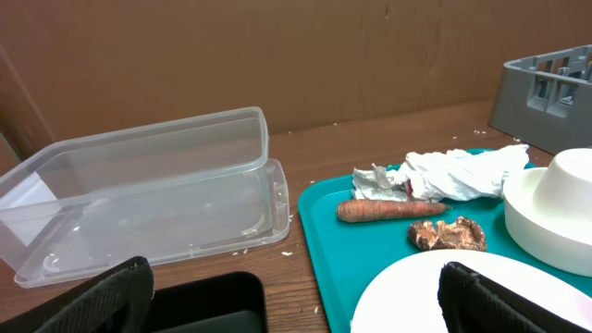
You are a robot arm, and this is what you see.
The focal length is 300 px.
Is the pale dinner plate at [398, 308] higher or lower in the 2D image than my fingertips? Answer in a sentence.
The pale dinner plate at [398, 308] is lower in the 2D image.
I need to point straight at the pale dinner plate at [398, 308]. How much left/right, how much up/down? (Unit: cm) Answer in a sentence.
That's 8.3 cm right and 13.8 cm down.
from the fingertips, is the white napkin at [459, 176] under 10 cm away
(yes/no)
No
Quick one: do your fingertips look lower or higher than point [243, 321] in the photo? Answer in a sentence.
In the photo, the fingertips appear higher than point [243, 321].
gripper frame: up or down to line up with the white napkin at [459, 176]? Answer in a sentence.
You'd move down.
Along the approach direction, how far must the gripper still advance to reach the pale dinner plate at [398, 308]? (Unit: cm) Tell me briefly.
Around 9.7 cm forward.
